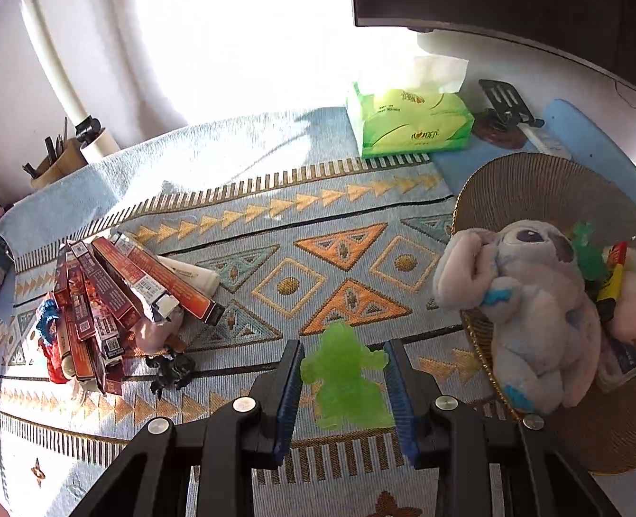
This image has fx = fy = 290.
Question: Please report the distance between the lens and the surface at (x=365, y=190).
Answer: The picture puts the surface at (x=365, y=190) at a depth of 294 millimeters.

Question: Please report the distance between the lens and the surface at (x=465, y=93).
Answer: From the viewpoint of this photo, the surface at (x=465, y=93) is 343 millimeters away.

Question: Which is closest to the camera between the surface at (x=132, y=384) and the surface at (x=539, y=72)?
Answer: Of the surface at (x=132, y=384) and the surface at (x=539, y=72), the shallower in depth is the surface at (x=132, y=384).

Question: The surface at (x=545, y=106) is less than 840 millimeters from camera, true?
Answer: Yes.

Question: I need the actual distance from the surface at (x=365, y=190) to the surface at (x=539, y=72), not the on-screen one.
Answer: The real-world distance between the surface at (x=365, y=190) and the surface at (x=539, y=72) is approximately 371 millimeters.

Question: From where this photo was taken, how far away is the surface at (x=428, y=216)?
Answer: The depth of the surface at (x=428, y=216) is 264 millimeters.

Question: what is distance of the surface at (x=512, y=208) to the camera
Answer: Measured from the camera, the surface at (x=512, y=208) is 208 millimeters away.

